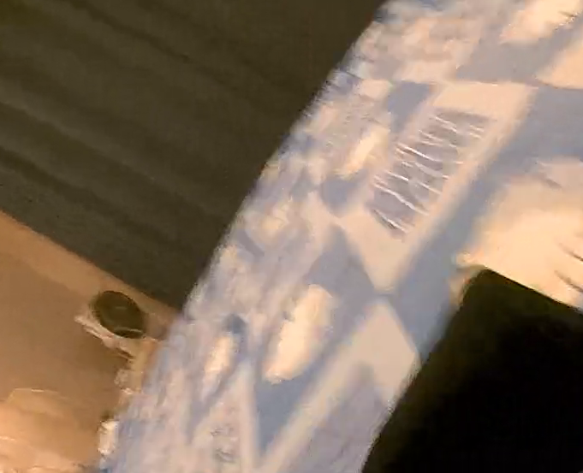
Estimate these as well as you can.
The spot at column 76, row 374 or the spot at column 252, row 85, which one's closer? Format: JSON
Answer:
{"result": "spot at column 76, row 374"}
Where along the depth axis is the curtains at column 118, row 20, counting from the camera (feet)? Format: JSON
Answer:
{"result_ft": 9.0}
How long would a straight line from the spot at column 137, row 77 to the spot at column 84, row 203 be (feet)? Format: JSON
Answer:
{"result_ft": 2.6}
